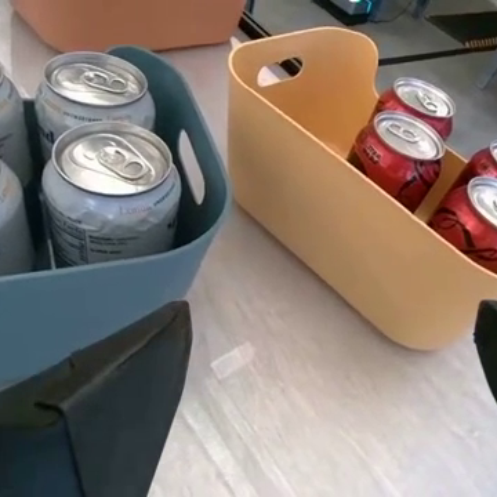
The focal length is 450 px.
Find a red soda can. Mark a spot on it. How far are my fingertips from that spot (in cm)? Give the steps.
Where the fingertips would meet: at (343, 323), depth ≈ 10.9 cm
Red soda can: at (413, 97), depth ≈ 35.9 cm
Ahead = object depth − fingertip depth = 35.9 − 10.9 = 25.0 cm
Right of the fingertips ≈ 8.0 cm
Down from the fingertips ≈ -13.8 cm
Distance = √(ahead² + right² + down²) = √(25.0² + 8.0² + (-13.8)²) = 29.7 cm
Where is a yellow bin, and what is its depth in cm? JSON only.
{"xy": [403, 276], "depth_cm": 29.9}
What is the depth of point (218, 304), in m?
0.331
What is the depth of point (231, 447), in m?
0.269
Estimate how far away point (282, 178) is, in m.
0.331
